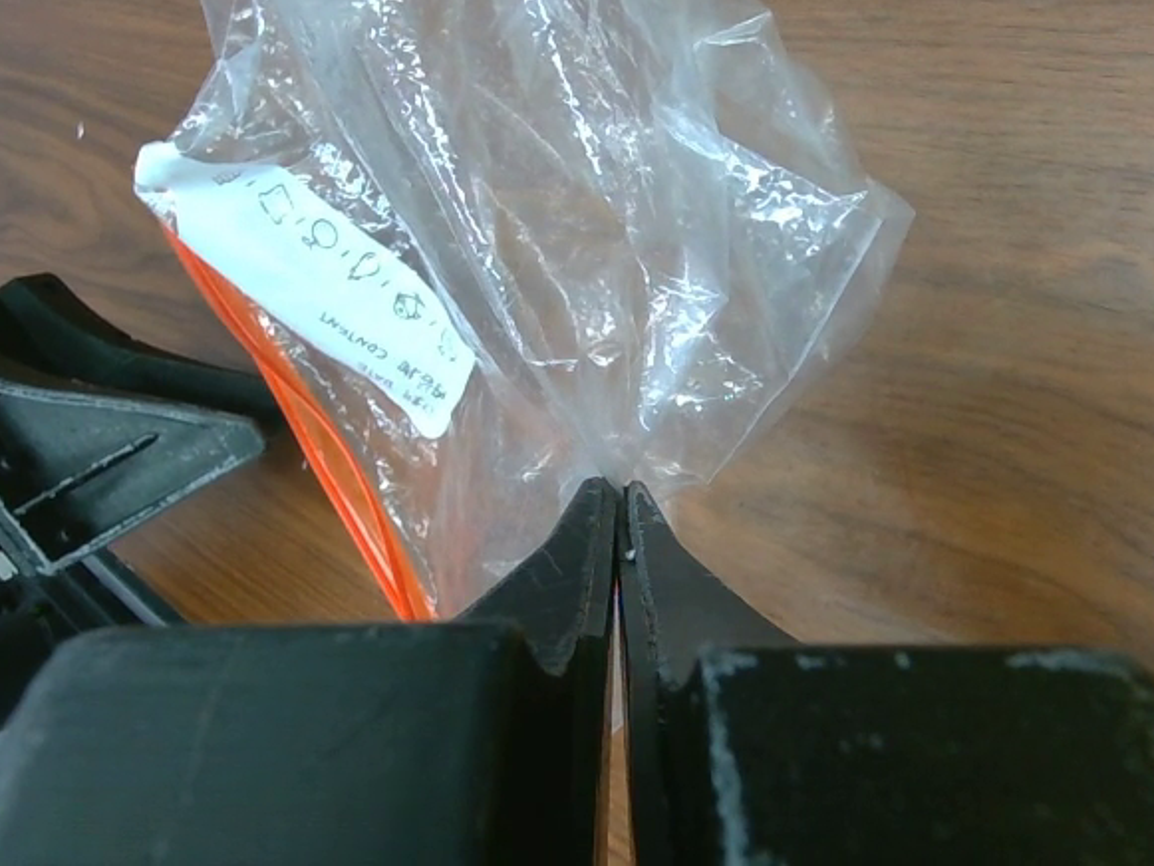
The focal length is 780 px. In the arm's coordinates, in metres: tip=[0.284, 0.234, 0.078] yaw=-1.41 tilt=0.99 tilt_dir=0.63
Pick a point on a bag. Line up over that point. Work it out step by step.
Bag: pixel (521, 209)
Where the gripper would land: (765, 463)
Offset right in the image ≈ -0.061 m
Offset up in the image ≈ 0.069 m
Image right, in the arm's axes = (cos(yaw), sin(yaw)) = (cos(-1.41), sin(-1.41)) = (0.160, -0.987)
Image up, in the arm's axes = (-sin(yaw), cos(yaw)) = (0.987, 0.160)
Move = offset right × image right + offset up × image up = -0.061 × (0.160, -0.987) + 0.069 × (0.987, 0.160) = (0.058, 0.071) m
Target = tip + move = (0.284, 0.234) + (0.058, 0.071) = (0.342, 0.305) m
Distance to move = √(0.058² + 0.071²) = 0.092 m
Lined up to begin with (within 0.02 m)? 0.092 ≥ 0.02, so no
